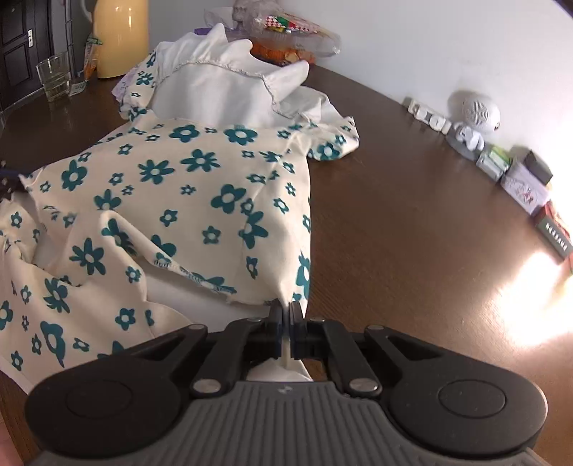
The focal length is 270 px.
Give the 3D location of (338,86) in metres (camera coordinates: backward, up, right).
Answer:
(-0.505, 0.344, 0.112)

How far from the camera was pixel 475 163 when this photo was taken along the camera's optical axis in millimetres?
410

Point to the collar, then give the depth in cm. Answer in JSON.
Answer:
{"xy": [206, 50], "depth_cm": 31.0}

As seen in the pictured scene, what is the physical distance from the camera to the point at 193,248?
17.2 cm

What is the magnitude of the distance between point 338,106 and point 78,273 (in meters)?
0.451

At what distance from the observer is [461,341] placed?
18.3cm

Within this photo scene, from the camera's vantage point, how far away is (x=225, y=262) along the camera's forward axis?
160 mm

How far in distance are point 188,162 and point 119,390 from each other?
0.648ft

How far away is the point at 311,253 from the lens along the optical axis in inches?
8.50

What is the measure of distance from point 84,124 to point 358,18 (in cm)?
62.8

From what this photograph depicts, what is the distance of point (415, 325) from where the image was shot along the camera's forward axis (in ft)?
0.617

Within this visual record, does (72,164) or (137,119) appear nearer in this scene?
(72,164)

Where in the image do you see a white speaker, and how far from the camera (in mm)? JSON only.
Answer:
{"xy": [478, 111], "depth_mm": 356}

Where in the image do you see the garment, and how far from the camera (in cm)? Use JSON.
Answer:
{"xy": [186, 186], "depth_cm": 19.9}

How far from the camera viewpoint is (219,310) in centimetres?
14.3

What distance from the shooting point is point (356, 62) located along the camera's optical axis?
54.0 centimetres

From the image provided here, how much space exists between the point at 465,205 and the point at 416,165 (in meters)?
0.092

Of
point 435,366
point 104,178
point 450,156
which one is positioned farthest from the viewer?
point 450,156

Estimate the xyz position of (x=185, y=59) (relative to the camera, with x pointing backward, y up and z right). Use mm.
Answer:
(-299, 265, -146)

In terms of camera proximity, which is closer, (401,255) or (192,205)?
(192,205)
